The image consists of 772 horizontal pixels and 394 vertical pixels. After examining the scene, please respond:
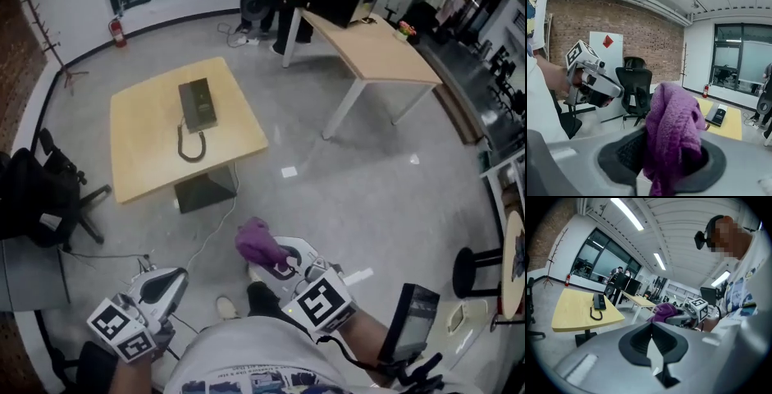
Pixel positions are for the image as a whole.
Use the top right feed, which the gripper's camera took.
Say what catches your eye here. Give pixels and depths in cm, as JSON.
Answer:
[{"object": "cloth", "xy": [671, 138], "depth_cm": 7.1}, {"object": "phone", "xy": [718, 114], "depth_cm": 49.2}]

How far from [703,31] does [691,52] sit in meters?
0.809

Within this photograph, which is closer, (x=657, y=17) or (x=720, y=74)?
(x=657, y=17)

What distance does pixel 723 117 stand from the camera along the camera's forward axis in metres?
0.466

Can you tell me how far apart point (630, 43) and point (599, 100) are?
200.8cm

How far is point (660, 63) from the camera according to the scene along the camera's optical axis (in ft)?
8.153

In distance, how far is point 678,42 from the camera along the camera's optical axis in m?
2.596

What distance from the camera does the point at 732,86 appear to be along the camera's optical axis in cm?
205.4

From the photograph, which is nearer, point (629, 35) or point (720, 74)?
point (629, 35)

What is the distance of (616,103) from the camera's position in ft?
5.195

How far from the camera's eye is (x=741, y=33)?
4.428ft

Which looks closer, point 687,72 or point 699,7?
point 699,7

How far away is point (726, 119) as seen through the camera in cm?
52.0

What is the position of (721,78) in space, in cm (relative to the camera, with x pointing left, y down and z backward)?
(-225.1, -55.6, -230.2)

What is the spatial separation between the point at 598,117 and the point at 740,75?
3.584 m

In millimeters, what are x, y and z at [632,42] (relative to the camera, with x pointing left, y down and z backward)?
(420, -1242, -1820)

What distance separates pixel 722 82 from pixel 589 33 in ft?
11.234

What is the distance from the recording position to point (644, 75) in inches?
39.25
